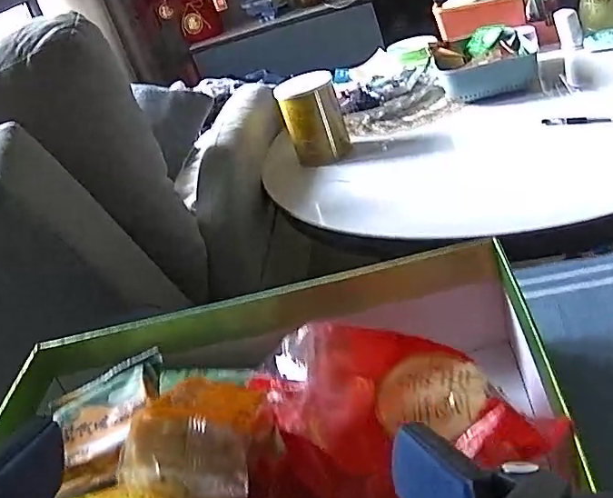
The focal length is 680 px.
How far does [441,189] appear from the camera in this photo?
2.561 feet

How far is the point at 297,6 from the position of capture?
2.329 metres

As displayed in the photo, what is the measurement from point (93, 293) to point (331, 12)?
6.203 ft

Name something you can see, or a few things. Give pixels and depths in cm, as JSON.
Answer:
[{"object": "pen", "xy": [594, 120], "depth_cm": 81.2}, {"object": "yellow tin", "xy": [312, 117], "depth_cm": 93.7}, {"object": "round white counter", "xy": [521, 147], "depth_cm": 80.9}, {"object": "long low cabinet", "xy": [403, 15], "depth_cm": 225.7}]

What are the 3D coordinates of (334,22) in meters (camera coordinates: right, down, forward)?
(0.110, -0.787, 2.269)

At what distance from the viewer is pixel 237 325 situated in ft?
1.213

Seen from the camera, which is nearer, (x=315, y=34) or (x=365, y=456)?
(x=365, y=456)

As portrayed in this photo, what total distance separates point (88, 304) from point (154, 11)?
78.06 inches

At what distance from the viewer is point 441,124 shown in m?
0.952

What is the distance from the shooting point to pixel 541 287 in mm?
402

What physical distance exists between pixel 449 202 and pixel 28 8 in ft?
6.630

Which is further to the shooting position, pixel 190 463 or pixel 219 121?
pixel 219 121

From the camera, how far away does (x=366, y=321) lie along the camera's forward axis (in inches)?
14.35

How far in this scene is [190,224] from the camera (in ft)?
2.466

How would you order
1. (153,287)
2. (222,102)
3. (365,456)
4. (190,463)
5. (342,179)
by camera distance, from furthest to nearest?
(222,102), (342,179), (153,287), (365,456), (190,463)

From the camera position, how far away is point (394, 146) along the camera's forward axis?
0.935 meters

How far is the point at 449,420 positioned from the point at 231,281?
2.019 feet

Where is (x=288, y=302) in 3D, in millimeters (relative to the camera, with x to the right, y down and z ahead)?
(-10, 28, 363)
